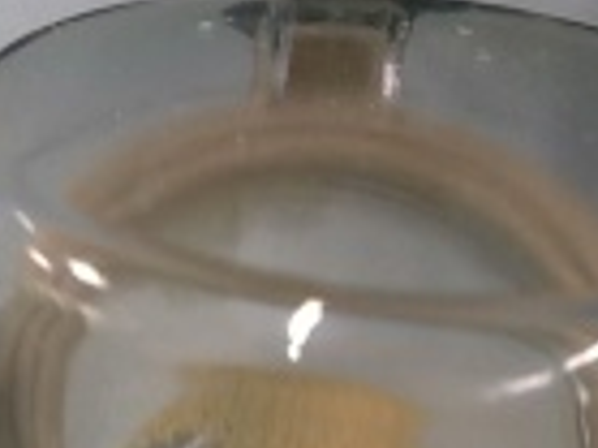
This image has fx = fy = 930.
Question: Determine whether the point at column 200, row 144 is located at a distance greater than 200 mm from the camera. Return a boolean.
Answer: false

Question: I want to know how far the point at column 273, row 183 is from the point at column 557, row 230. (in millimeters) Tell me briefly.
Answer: The point at column 273, row 183 and the point at column 557, row 230 are 28 mm apart.

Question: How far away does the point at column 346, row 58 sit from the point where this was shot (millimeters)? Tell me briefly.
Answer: The point at column 346, row 58 has a depth from the camera of 100 mm.

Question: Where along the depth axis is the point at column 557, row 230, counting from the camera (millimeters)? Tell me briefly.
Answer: Looking through the camera, the point at column 557, row 230 is about 92 mm away.

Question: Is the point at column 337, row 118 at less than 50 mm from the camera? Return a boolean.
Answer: false

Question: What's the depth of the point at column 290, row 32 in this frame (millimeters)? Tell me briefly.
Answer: From the viewpoint of this photo, the point at column 290, row 32 is 99 mm away.

